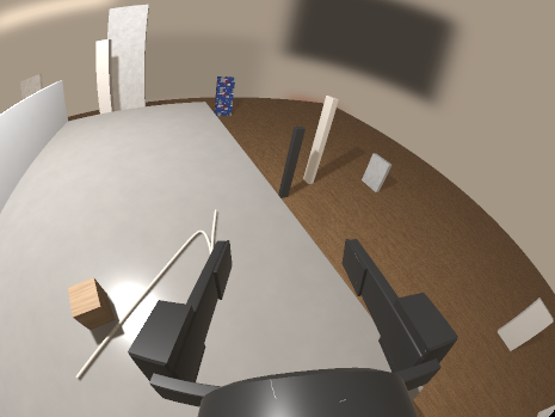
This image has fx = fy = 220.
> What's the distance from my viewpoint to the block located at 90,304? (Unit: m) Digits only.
0.21
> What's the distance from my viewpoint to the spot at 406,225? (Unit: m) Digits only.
1.85
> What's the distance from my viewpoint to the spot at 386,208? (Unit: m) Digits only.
2.00
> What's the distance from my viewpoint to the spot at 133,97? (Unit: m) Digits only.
1.68
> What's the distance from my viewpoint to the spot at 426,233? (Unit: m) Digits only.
1.81
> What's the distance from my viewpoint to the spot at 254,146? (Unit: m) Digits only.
2.49
